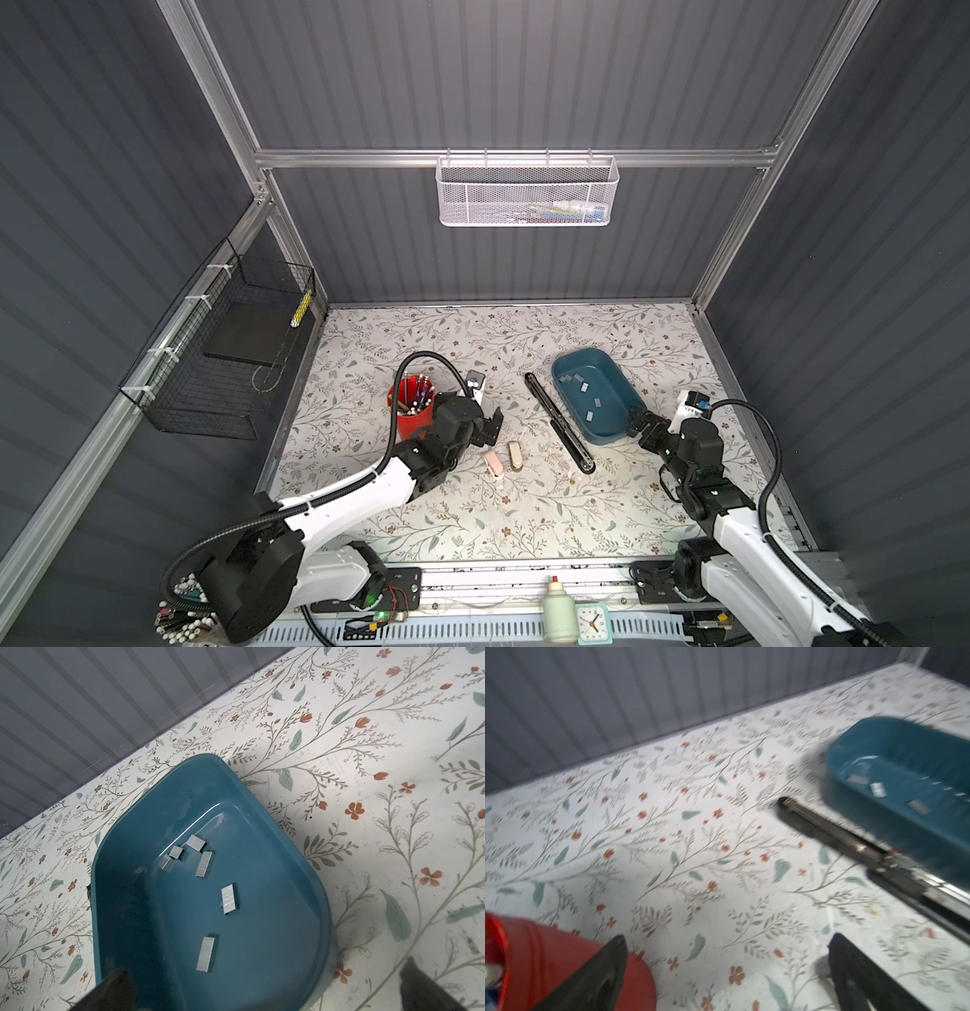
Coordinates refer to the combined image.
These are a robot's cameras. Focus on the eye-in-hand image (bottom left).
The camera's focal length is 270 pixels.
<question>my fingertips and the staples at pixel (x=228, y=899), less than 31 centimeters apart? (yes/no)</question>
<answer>yes</answer>
